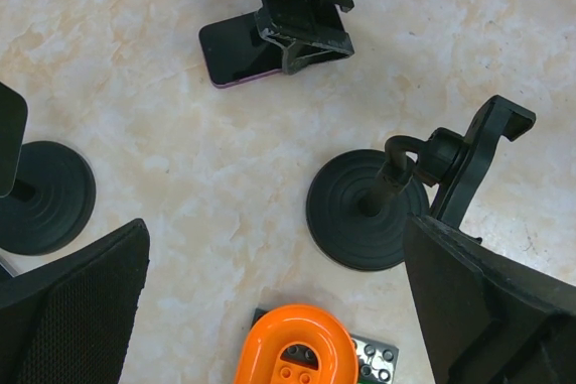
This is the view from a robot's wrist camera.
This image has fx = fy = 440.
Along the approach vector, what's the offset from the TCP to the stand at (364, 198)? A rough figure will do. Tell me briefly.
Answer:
6 inches in the pointing direction.
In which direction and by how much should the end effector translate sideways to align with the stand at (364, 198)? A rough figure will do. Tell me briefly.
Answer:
3 inches to the right, more or less.
